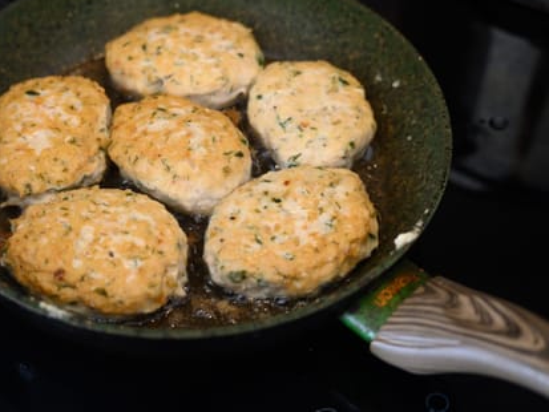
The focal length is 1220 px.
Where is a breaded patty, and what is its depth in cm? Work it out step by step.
Location: (100, 250)
Opposite edges: (8, 239), (185, 262)
Size in pixels = sqrt((185 - 8)^2 + (262 - 239)^2) = 178 px
Physical size: about 8.9 cm
Depth = focal length * physical size / size in pixels = 1220 * 8.9 / 178 = 61.0 cm
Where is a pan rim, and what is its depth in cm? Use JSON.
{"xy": [146, 330], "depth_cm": 55.4}
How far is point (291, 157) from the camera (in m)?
0.667
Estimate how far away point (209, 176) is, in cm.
64.9
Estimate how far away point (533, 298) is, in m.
0.641
